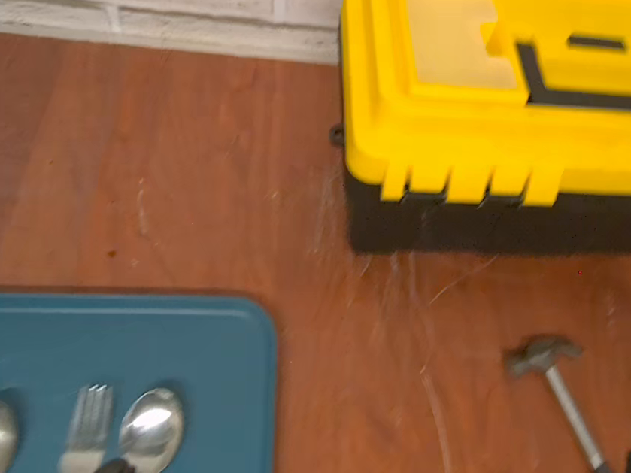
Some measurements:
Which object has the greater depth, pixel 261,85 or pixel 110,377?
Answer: pixel 261,85
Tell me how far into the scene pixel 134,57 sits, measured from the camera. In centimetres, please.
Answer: 55.9 centimetres
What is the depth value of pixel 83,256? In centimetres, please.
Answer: 44.5 centimetres
